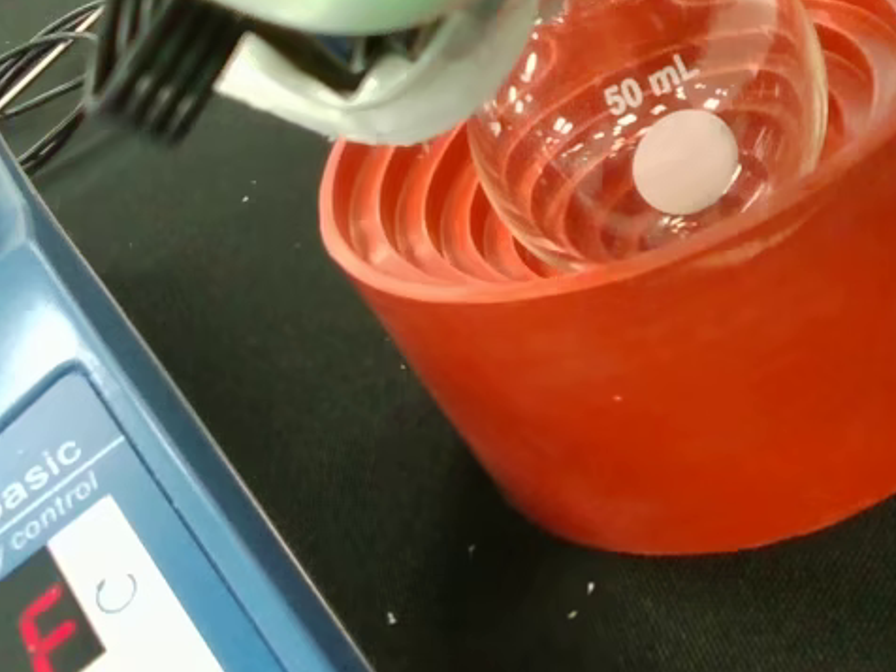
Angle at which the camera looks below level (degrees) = 35°
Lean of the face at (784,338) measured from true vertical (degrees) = 0°
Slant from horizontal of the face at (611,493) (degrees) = 90°
